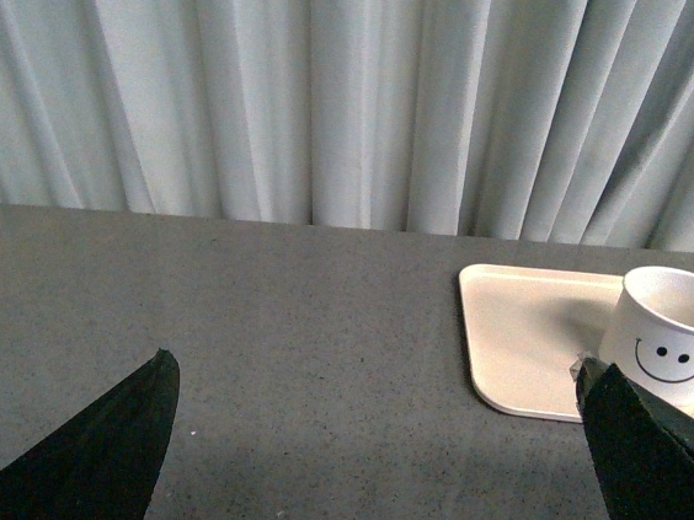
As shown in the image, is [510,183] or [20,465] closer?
[20,465]

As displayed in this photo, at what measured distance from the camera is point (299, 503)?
32.6 cm

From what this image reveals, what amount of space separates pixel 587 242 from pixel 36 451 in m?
0.720

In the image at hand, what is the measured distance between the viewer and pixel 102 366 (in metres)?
0.431

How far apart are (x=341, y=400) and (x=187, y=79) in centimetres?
45.4

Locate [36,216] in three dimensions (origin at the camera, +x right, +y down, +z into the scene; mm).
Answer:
(-459, -64, 705)

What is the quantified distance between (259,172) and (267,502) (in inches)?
17.32

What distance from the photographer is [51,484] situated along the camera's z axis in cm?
6.3

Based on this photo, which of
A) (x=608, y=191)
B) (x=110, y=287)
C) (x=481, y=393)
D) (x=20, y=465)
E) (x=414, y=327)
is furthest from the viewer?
(x=608, y=191)

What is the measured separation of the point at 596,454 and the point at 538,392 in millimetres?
359

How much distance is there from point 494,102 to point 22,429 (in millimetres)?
588

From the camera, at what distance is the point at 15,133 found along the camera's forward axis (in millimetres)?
670

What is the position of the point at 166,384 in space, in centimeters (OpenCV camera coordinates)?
(-3.5, 2.4, 9.2)

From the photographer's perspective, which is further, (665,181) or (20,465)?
(665,181)

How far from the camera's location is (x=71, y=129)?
25.87 inches

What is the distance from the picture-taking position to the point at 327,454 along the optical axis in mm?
362

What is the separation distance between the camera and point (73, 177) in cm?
69.5

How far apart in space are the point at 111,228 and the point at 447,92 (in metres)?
0.485

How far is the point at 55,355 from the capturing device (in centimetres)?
44.2

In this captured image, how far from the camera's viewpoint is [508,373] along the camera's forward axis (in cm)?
44.5

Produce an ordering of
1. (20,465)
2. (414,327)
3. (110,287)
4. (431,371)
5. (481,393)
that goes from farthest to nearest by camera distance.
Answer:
(110,287) → (414,327) → (431,371) → (481,393) → (20,465)

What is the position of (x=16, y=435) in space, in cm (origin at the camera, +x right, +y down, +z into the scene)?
(-25.3, 13.5, 36.1)

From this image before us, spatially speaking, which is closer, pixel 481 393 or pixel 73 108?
pixel 481 393
